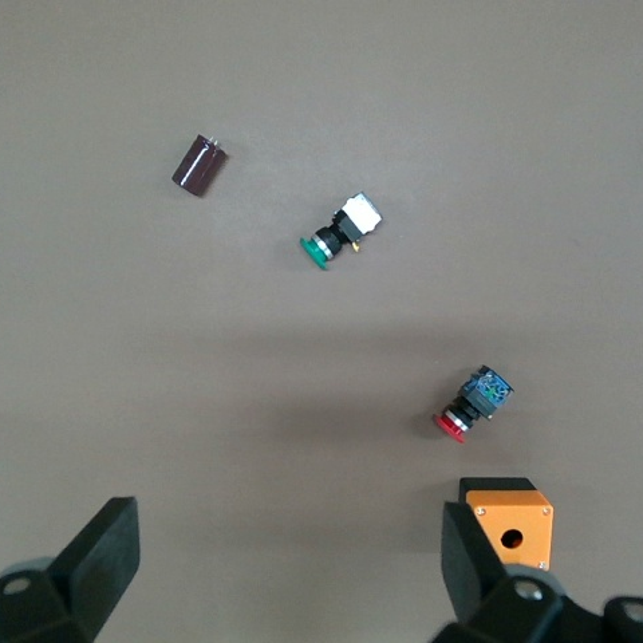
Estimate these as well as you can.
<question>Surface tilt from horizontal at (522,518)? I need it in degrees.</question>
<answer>1°</answer>
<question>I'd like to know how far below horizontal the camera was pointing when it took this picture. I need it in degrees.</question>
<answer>81°</answer>
